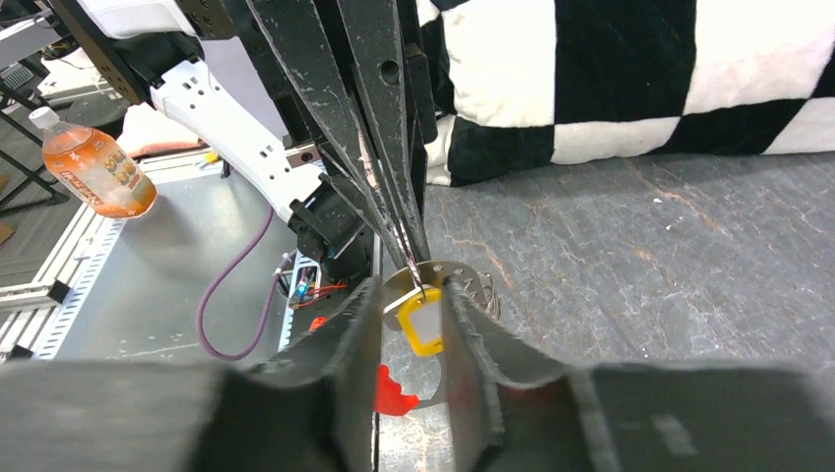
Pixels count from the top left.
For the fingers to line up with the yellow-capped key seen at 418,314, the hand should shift 0.3 centimeters to the right.
